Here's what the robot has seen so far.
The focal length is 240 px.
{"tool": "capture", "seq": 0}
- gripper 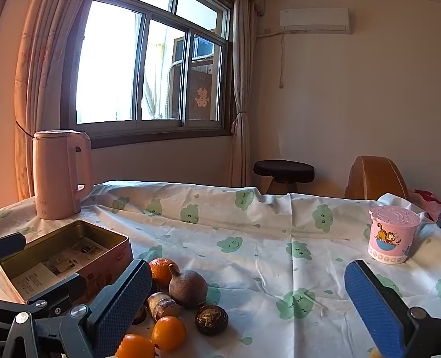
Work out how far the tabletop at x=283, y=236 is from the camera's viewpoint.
Around 44.3 centimetres.
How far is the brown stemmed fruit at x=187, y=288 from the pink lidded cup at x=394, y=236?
Around 33.3 centimetres.
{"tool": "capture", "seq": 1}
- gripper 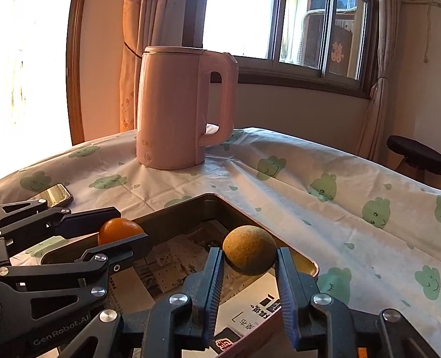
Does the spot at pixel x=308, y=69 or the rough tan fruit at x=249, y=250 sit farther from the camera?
The spot at pixel x=308, y=69.
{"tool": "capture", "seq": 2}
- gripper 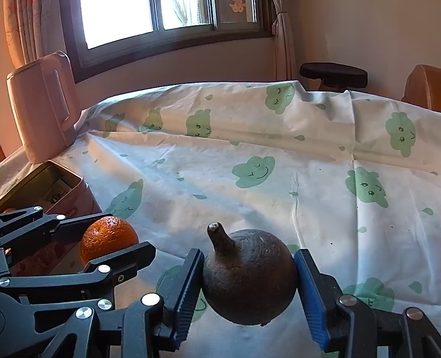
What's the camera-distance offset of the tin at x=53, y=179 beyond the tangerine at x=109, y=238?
Around 15.4 centimetres.
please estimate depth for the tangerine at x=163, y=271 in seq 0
Around 28.4 centimetres.
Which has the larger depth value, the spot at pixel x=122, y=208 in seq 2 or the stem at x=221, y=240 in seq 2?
The spot at pixel x=122, y=208 in seq 2.
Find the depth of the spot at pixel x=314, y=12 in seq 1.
Around 132.9 centimetres.
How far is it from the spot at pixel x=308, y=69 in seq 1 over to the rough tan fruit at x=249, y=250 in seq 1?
Around 172.3 centimetres.
